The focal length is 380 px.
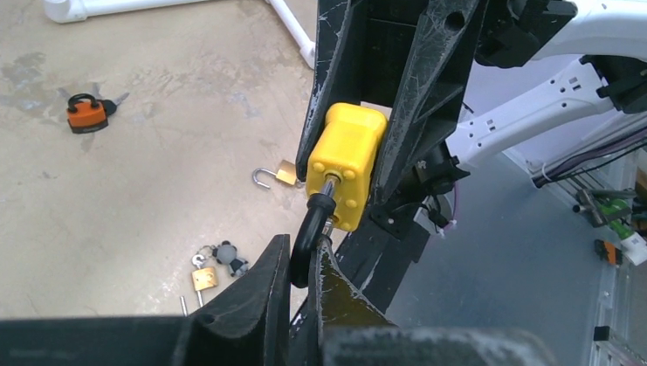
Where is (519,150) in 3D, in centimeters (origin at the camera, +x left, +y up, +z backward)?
(-43.6, 7.2, -83.4)

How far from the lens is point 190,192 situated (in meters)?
0.536

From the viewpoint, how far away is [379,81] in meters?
0.212

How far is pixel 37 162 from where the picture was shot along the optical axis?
0.476 m

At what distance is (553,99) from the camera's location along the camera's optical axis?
0.467m

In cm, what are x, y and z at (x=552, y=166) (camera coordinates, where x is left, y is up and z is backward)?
(-49.3, 3.6, -80.4)

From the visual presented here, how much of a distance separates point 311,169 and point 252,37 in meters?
0.621

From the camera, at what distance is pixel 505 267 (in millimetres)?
699

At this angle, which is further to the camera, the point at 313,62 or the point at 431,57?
the point at 313,62

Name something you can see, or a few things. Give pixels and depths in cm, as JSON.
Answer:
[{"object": "black shackle", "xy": [306, 236], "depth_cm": 13.1}, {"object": "orange padlock", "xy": [87, 113], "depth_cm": 48.6}]

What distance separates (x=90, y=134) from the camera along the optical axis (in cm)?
51.5

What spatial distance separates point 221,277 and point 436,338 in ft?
1.668

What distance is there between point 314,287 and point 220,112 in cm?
55.8

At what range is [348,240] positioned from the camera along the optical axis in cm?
60.0

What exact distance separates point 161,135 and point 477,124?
458 millimetres

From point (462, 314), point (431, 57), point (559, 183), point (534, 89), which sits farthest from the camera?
point (559, 183)

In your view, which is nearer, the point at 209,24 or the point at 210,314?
the point at 210,314

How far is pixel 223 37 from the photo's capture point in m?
0.672
